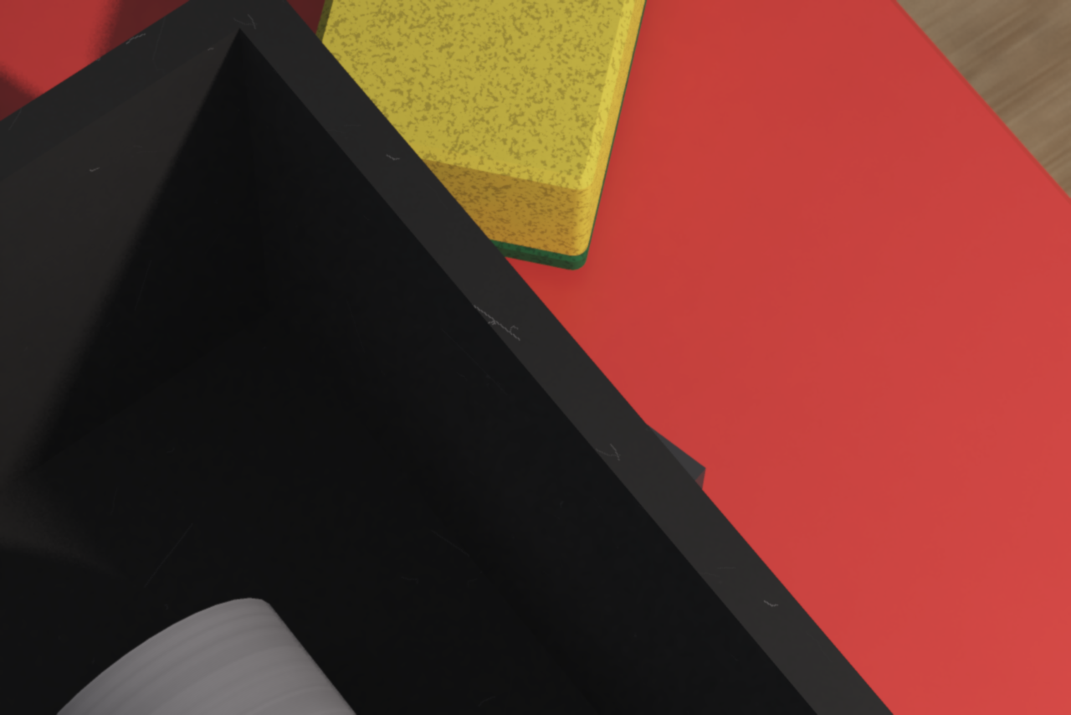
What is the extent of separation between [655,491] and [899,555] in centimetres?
13.7

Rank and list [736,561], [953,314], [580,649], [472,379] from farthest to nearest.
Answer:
1. [953,314]
2. [580,649]
3. [472,379]
4. [736,561]

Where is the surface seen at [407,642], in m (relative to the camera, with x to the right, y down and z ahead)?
(-0.026, 0.057, 0.698)

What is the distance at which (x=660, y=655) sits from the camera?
629mm

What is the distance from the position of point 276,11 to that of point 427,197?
0.150 ft

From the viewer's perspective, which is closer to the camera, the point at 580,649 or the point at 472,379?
the point at 472,379

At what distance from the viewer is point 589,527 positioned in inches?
24.39

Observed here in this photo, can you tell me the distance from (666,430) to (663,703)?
0.090m

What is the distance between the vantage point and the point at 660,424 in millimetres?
722

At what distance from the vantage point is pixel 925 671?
0.701m

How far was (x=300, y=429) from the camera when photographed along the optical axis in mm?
717

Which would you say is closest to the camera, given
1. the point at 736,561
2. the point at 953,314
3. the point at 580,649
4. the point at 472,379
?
the point at 736,561

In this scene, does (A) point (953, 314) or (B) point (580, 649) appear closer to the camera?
(B) point (580, 649)

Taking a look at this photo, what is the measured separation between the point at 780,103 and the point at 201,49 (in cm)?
17.5

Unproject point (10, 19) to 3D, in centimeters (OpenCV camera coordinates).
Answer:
(-11.4, -7.3, 75.9)

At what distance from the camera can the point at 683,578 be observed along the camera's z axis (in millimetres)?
589

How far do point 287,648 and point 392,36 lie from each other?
0.449 ft

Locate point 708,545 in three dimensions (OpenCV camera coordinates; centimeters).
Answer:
(2.9, 3.1, 58.2)

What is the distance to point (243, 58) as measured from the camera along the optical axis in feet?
2.071

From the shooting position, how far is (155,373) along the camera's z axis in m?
0.714

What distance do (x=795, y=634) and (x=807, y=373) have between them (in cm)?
15.8

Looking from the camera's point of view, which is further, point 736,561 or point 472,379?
point 472,379

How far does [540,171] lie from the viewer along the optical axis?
2.302ft
